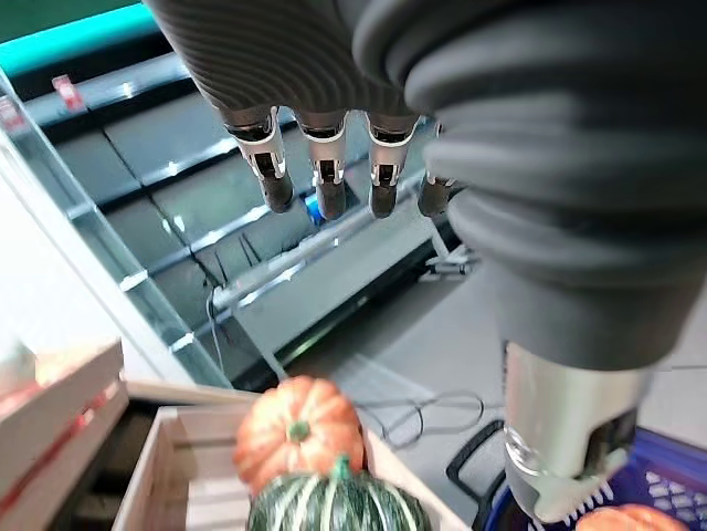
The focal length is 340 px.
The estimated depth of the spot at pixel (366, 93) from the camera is 92 millimetres.
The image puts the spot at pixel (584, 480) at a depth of 73 millimetres.
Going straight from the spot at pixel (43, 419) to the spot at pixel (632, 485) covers 753 millimetres.
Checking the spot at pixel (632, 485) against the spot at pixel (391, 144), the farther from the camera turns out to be the spot at pixel (632, 485).
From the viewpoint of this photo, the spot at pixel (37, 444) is 311 millimetres away.
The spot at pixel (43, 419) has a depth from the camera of 325 millimetres.
